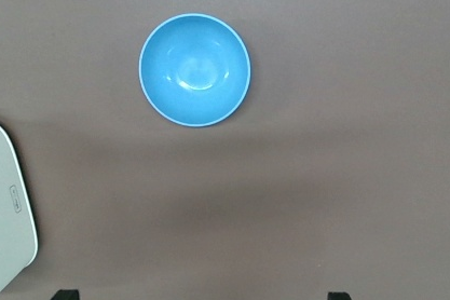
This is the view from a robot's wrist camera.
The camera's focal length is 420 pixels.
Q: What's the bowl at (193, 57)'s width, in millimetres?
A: Approximately 133 mm.
